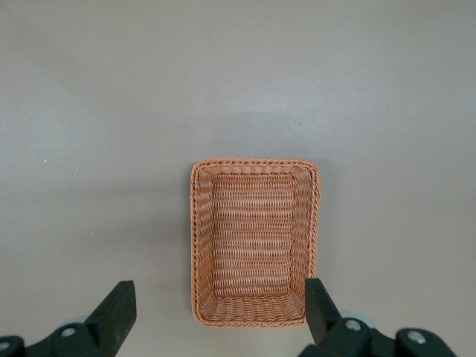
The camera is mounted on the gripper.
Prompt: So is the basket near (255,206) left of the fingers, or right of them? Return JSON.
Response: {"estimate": "right"}

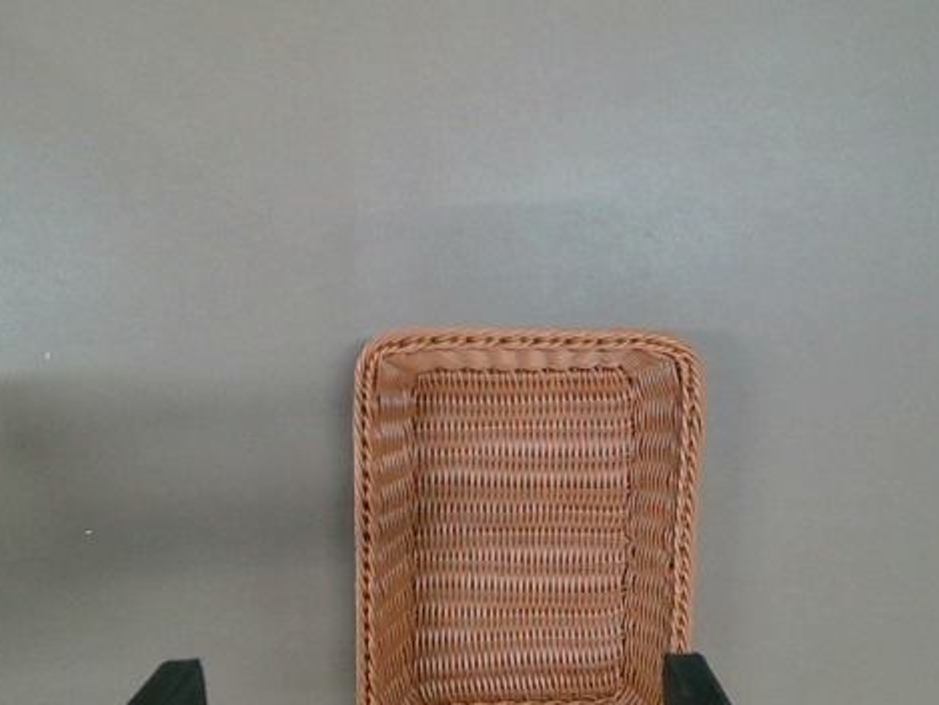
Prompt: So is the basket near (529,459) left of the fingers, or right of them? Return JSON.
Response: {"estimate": "right"}

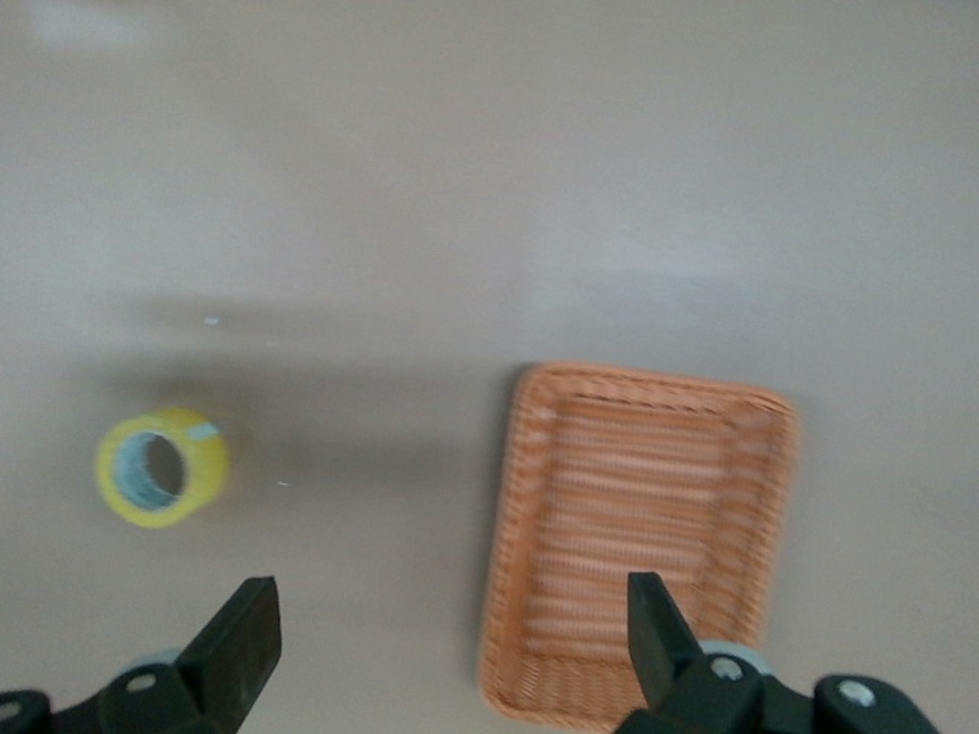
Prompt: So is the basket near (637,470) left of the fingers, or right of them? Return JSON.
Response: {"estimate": "right"}

